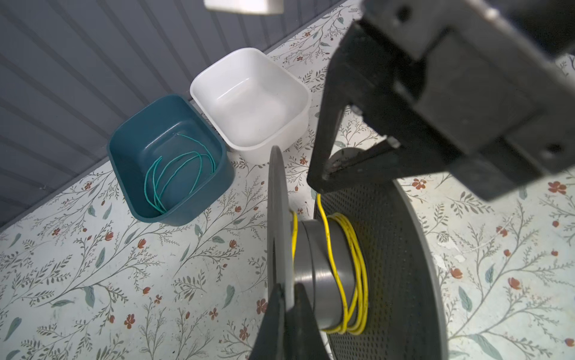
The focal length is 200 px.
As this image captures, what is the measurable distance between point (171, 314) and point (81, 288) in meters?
0.176

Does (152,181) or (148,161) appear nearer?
(152,181)

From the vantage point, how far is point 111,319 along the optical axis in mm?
297

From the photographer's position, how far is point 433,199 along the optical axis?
289 millimetres

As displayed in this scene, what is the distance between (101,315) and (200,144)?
298 mm

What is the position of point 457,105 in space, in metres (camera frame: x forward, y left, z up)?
(0.051, -0.043, 0.018)

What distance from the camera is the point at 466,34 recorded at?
43mm

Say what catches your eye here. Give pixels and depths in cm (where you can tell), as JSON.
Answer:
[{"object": "yellow cable", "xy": [354, 265]}, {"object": "teal cable", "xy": [199, 155]}, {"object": "back wall", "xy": [62, 78], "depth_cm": 36.5}, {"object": "teal bin", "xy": [199, 211], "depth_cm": 33.4}, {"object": "dark spool", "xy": [329, 280], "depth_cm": 13.9}, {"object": "bench", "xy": [93, 265], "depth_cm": 34.2}]

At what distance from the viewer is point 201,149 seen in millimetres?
408

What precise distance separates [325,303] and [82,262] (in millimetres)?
438

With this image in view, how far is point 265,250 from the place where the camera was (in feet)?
0.986

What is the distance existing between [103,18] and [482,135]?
537 millimetres

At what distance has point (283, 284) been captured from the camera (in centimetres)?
8.3

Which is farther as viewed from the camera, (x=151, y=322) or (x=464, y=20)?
(x=151, y=322)

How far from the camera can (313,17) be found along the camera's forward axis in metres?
0.588

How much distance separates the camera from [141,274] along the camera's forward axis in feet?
1.047

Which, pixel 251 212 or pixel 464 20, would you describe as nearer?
pixel 464 20

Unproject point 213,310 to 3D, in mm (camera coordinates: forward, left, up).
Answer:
(277, 102, -167)
